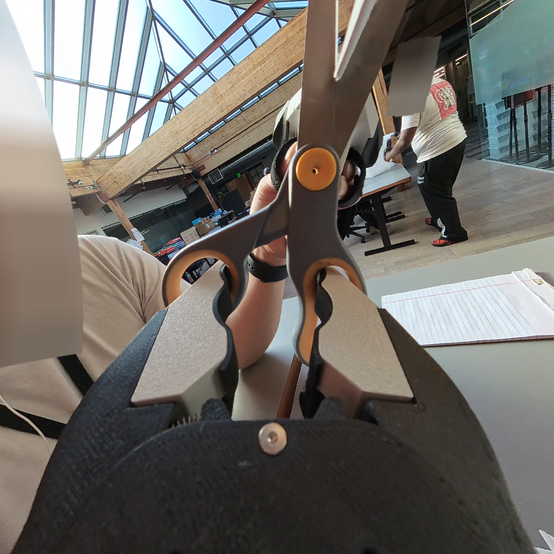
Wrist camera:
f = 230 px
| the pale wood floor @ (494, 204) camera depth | 265.4 centimetres. |
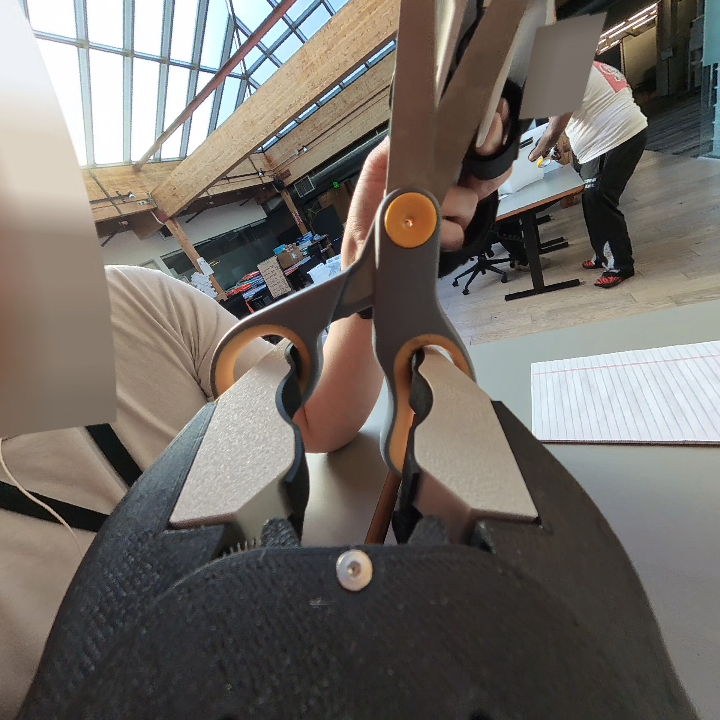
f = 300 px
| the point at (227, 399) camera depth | 9.3 centimetres. |
